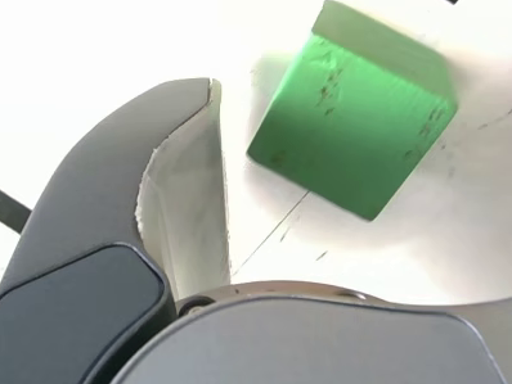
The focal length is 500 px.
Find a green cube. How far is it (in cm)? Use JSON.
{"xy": [355, 111], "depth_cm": 12.3}
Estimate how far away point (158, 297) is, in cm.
6.6
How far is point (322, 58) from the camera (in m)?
0.120
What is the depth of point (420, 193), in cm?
17.3
